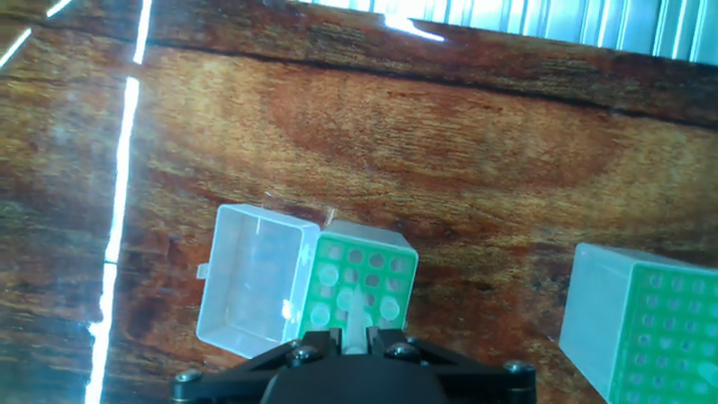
**Find the distance between the point at x=75, y=192 and the camera.**
0.547 m

**Which is closer to the camera if you compare the point at x=397, y=254 and the point at x=615, y=200?**
The point at x=397, y=254

**What distance separates the point at x=128, y=216 from the camera?**
0.548 m

